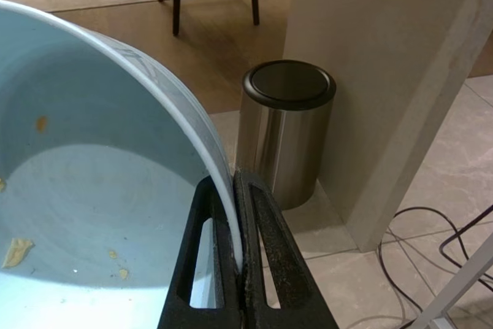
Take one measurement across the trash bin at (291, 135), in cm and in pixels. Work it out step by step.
Real size ≈ 19.2 cm
Opposite edges: (240, 124), (324, 142)
Apparent size = sqrt((324 - 240)^2 + (142 - 124)^2) = 86 px
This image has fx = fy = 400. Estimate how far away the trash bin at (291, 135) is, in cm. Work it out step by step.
Distance = focal length * real size / apparent size = 400 * 19.2 / 86 = 89.3 cm
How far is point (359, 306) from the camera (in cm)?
82.5
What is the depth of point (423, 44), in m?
0.610
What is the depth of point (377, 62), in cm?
73.0
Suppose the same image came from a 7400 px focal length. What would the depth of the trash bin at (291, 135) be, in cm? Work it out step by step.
Distance = focal length * real size / apparent size = 7400 * 19.2 / 86 = 1652.1 cm
